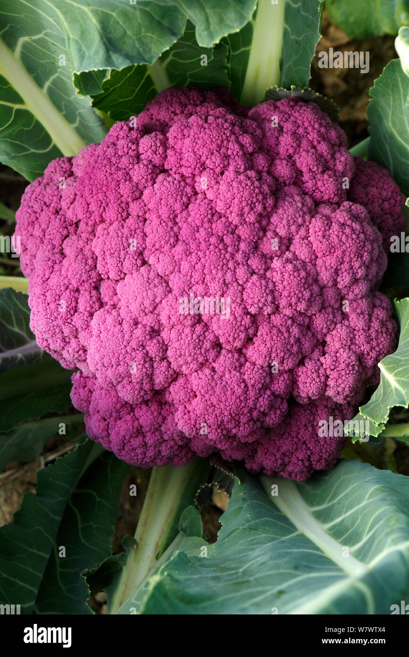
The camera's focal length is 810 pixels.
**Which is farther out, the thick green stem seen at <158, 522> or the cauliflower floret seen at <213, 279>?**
The thick green stem is the farther one.

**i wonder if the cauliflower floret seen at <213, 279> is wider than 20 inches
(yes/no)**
No.

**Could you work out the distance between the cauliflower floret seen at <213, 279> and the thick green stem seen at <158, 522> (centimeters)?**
About 14.1 centimeters, straight-line.

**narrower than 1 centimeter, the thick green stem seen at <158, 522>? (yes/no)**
No.

